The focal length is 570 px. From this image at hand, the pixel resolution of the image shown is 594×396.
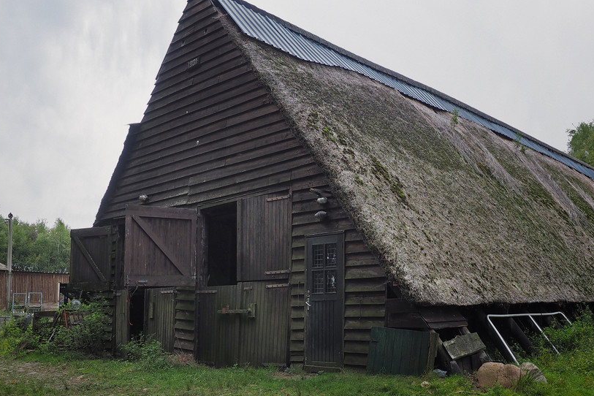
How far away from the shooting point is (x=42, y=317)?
49.3 feet

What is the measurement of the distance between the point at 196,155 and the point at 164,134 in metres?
1.57

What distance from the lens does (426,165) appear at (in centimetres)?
1326

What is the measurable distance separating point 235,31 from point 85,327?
8164 mm

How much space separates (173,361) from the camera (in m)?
12.5

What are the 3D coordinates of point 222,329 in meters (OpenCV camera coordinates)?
(-1.65, 2.91, 12.42)

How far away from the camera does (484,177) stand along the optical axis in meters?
15.4

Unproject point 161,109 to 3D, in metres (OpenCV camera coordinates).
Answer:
(-3.67, -2.38, 15.50)

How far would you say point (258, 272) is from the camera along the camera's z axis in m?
12.0

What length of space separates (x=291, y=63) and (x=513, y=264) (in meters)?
7.10

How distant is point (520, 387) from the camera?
7.96 m

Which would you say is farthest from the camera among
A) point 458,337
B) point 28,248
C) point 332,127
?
point 28,248

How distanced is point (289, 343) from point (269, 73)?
5.83 metres

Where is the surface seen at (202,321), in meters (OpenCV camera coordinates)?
(-2.18, 2.83, 12.88)

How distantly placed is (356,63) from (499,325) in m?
10.4

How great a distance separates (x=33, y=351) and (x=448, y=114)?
15.0 m

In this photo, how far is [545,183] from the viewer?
19749mm

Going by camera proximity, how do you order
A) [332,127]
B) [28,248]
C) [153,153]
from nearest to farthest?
1. [332,127]
2. [153,153]
3. [28,248]

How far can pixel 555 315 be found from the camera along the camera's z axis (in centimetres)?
1274

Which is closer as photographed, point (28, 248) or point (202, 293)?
point (202, 293)

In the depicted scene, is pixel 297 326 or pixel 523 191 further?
pixel 523 191

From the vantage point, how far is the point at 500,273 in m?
11.1

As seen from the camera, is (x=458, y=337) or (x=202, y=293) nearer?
(x=458, y=337)
